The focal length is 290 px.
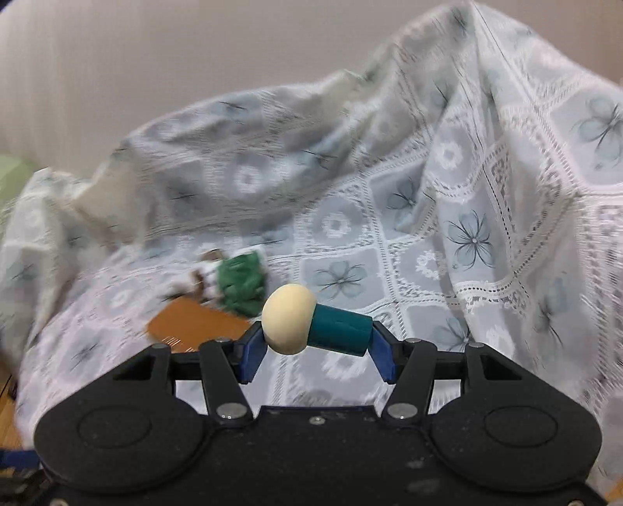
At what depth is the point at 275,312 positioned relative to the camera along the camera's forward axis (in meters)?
0.127

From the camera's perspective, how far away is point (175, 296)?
0.396 m

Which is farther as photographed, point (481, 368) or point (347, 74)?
point (347, 74)

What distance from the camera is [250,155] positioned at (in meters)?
0.443

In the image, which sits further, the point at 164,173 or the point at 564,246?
the point at 164,173

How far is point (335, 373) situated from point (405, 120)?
0.353 metres

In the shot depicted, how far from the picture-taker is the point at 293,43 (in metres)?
0.373

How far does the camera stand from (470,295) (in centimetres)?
26.9

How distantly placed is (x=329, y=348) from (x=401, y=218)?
1.128 feet

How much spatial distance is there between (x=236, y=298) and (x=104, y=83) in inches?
20.46

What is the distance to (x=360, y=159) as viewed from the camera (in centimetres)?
43.7

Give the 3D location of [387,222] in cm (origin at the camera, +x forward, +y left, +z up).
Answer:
(44.7, -10.6, 5.5)

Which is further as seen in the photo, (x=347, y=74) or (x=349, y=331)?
(x=347, y=74)

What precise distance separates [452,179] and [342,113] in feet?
0.659

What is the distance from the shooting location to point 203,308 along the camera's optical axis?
339 millimetres

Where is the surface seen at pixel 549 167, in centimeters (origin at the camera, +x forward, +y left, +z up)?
(15.8, -17.1, 6.6)

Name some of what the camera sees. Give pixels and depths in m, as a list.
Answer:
- toy mushroom (316, 324): 0.126 m
- plush toy (233, 282): 0.326 m

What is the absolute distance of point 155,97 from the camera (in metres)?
0.413
